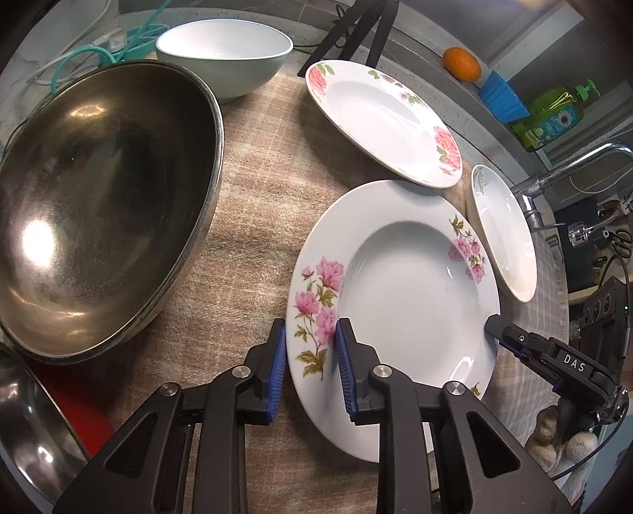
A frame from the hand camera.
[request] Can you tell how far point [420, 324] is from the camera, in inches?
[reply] 6.5
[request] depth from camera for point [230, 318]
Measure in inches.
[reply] 5.2
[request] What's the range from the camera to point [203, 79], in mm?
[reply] 114
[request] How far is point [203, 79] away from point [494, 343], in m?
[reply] 0.313
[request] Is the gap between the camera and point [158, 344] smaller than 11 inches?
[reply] Yep.
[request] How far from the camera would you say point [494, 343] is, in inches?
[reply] 6.6
